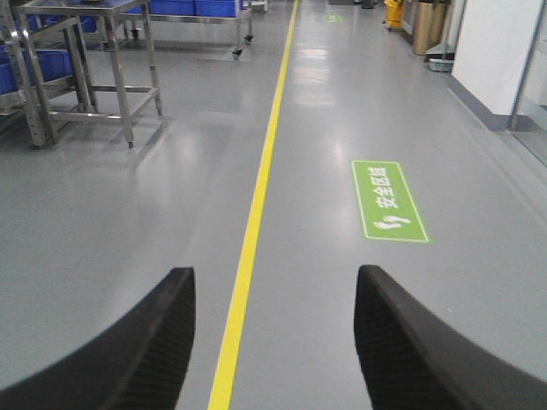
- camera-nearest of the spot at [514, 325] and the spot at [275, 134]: The spot at [514, 325].
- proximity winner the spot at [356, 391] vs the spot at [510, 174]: The spot at [356, 391].
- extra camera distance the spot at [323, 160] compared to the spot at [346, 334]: 1.10 m.
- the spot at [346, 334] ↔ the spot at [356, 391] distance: 0.20 m.
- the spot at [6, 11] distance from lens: 2.22 m.
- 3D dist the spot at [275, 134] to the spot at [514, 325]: 1.80 m.
